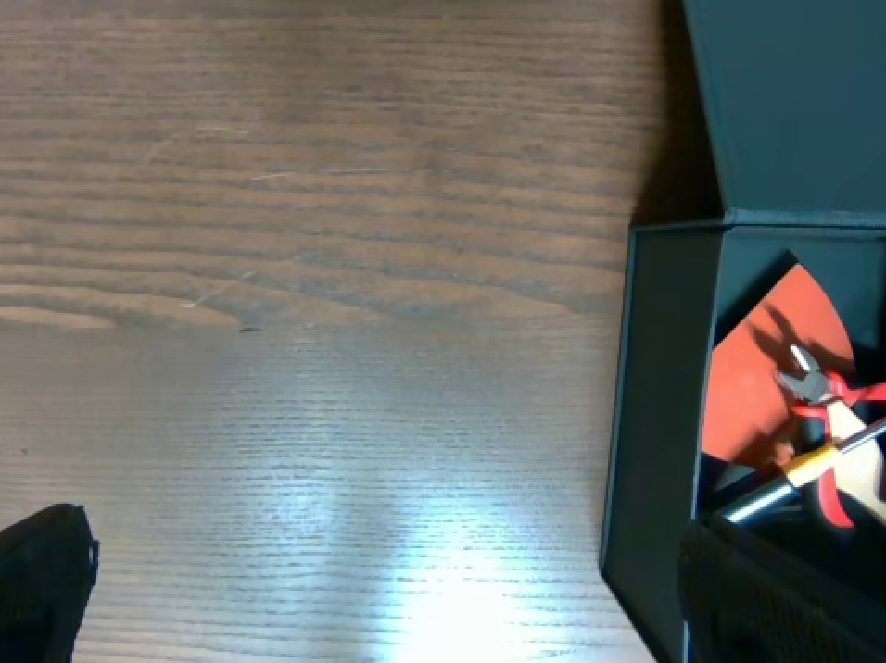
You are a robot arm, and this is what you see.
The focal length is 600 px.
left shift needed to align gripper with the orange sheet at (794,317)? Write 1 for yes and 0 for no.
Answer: 0
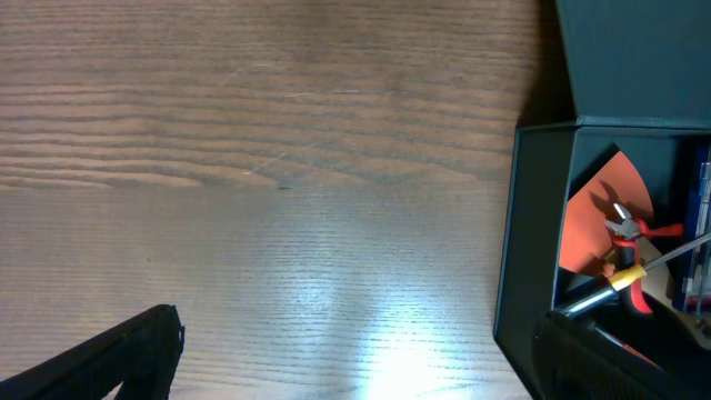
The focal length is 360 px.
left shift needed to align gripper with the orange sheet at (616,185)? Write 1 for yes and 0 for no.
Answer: 0
